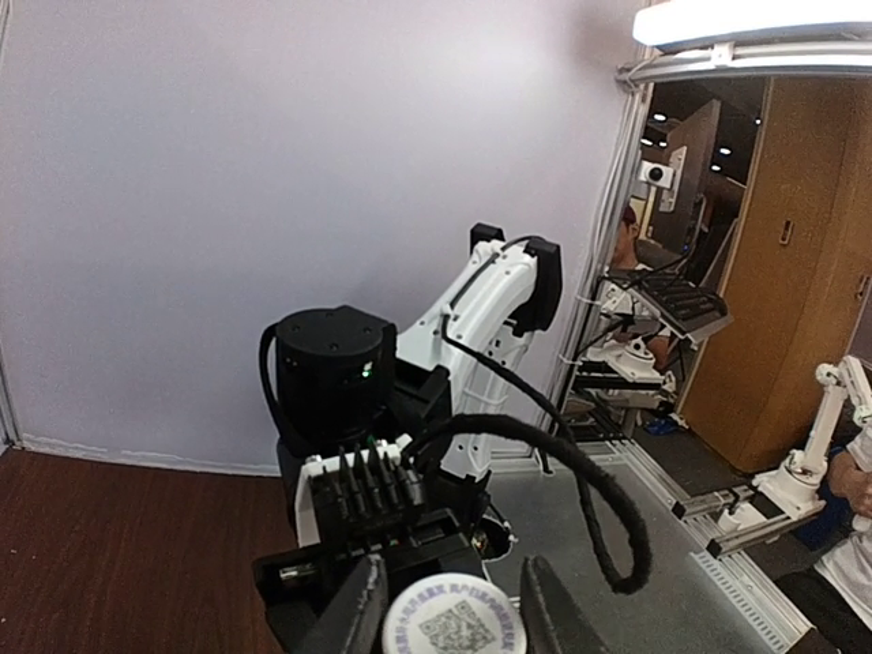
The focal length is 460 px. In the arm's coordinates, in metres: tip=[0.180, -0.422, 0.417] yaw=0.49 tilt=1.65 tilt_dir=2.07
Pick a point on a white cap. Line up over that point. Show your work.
White cap: at (453, 612)
Where the gripper would land: (453, 578)
Error right in the image: about 0.000 m
Error up in the image: about -0.011 m
Image right, in the arm's axes = (cos(yaw), sin(yaw)) = (cos(0.49), sin(0.49)) = (0.882, 0.471)
Image up, in the arm's axes = (-sin(yaw), cos(yaw)) = (-0.471, 0.882)
Move = error right * image right + error up * image up = 0.000 * (0.882, 0.471) + (-0.011) * (-0.471, 0.882) = (0.005, -0.010) m
New position = tip + move = (0.180, -0.422) + (0.005, -0.010) = (0.185, -0.432) m
Distance to move = sqrt(0.005^2 + (-0.010)^2) = 0.011 m
Lined up already (within 0.02 m)? 0.011 < 0.02, so yes
